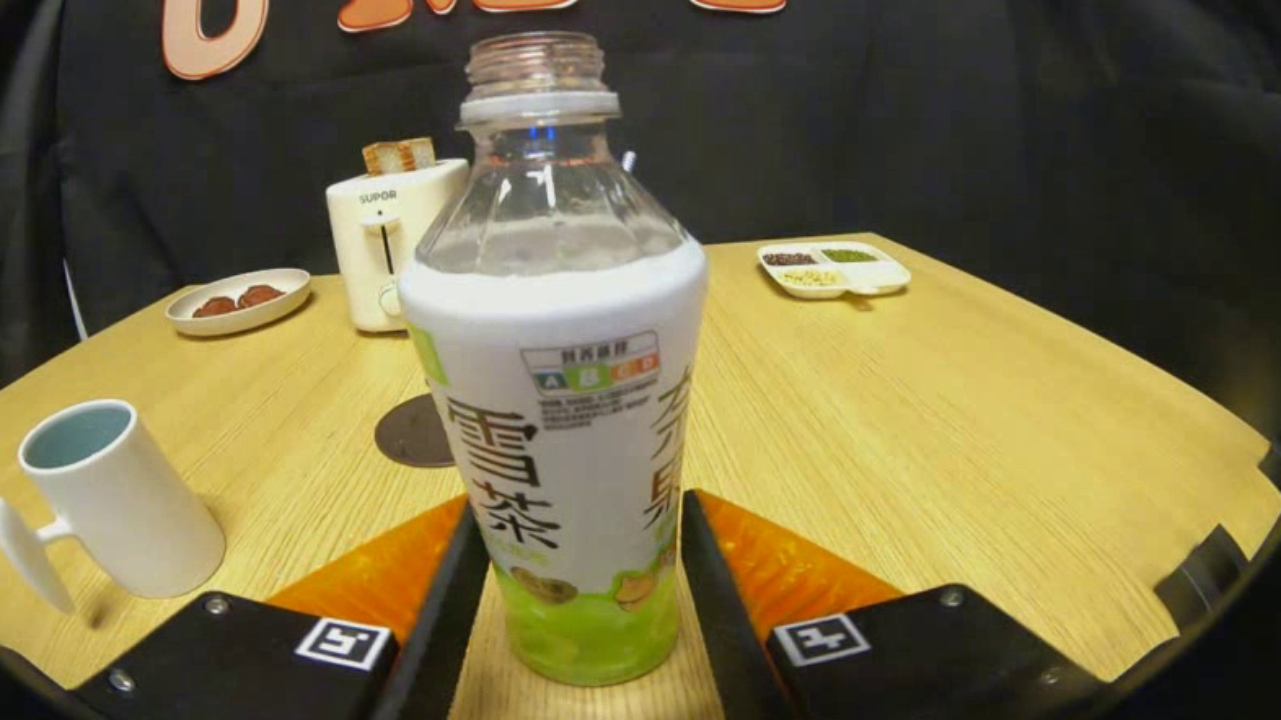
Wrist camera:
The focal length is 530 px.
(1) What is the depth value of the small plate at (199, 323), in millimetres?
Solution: 471 millimetres
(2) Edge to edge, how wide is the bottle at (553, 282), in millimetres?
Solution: 53 millimetres
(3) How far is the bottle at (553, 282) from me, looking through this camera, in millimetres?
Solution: 84 millimetres
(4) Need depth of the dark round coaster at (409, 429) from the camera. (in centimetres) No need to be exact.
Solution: 30 centimetres
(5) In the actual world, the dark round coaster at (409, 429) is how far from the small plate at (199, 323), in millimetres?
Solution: 361 millimetres
